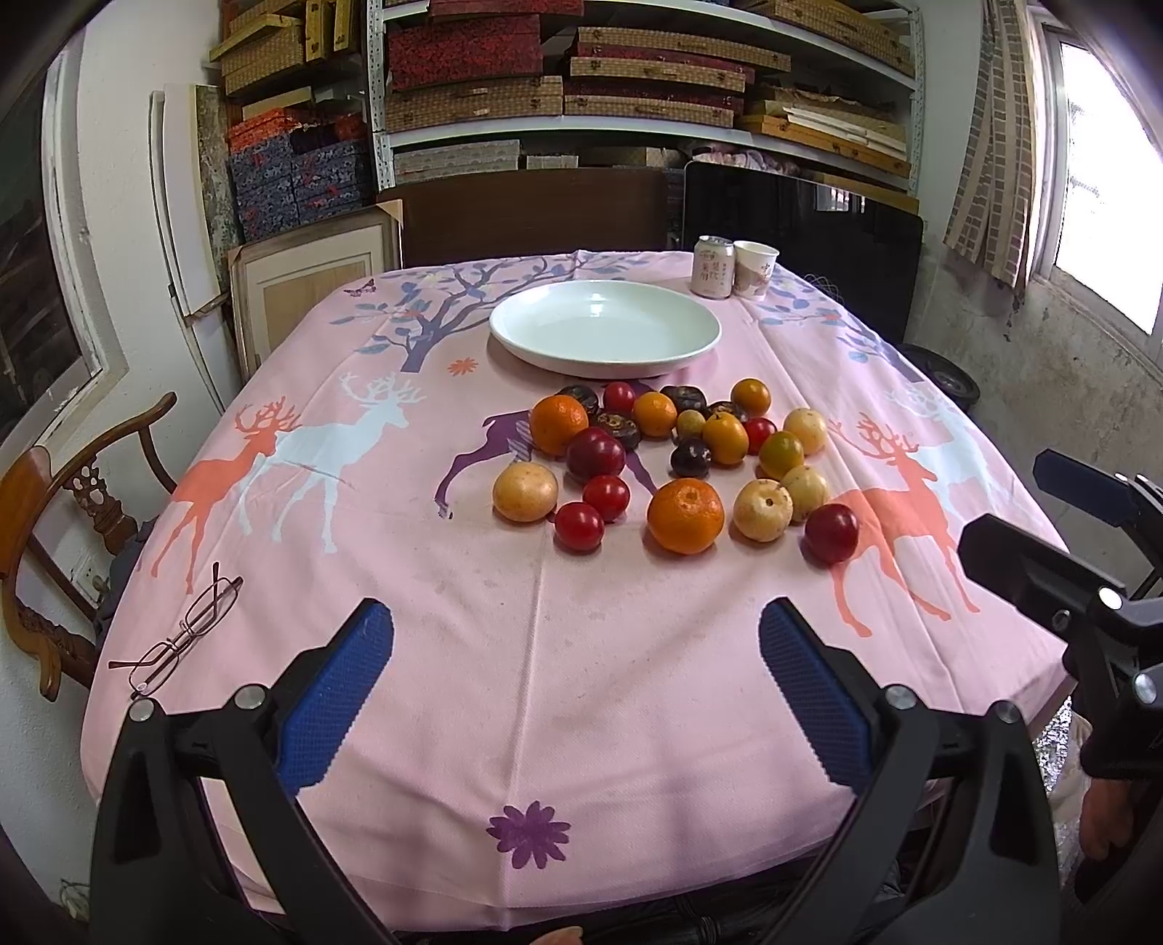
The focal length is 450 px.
1. Estimate how far the red tomato seen at (x=608, y=493) lies from the yellow fruit seen at (x=725, y=435) in the physical scene.
roughly 10.6 centimeters
2. Set the gripper width for the orange seen at (x=684, y=513): how wide is it?
roughly 4.8 centimeters
3. Range to the white plate seen at (x=579, y=329)?
roughly 50.9 centimeters
